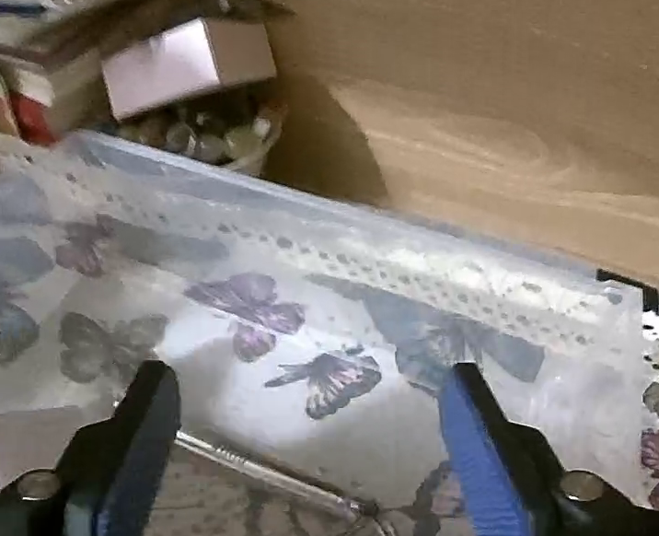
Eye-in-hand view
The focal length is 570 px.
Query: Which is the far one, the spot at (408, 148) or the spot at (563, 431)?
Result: the spot at (408, 148)
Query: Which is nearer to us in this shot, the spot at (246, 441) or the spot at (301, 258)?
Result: the spot at (246, 441)
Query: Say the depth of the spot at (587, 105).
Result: 27.2cm
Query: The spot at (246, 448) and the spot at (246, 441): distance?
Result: 0.3cm
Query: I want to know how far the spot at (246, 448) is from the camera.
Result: 22.0cm
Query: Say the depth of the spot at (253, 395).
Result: 23.9cm
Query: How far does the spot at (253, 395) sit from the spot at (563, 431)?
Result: 13.7cm
